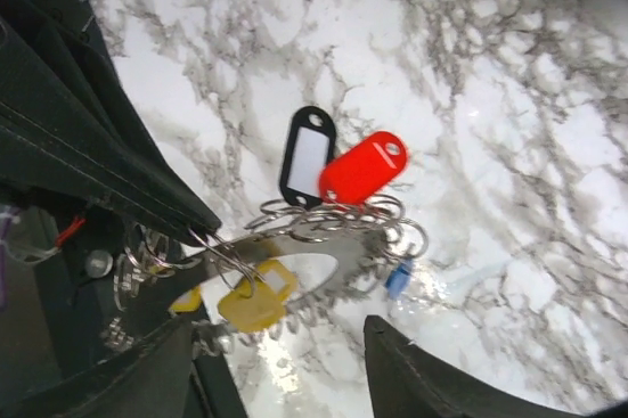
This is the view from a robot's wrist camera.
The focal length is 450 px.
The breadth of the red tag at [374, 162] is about 2.2 cm.
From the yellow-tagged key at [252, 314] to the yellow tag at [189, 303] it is 2.6 cm.
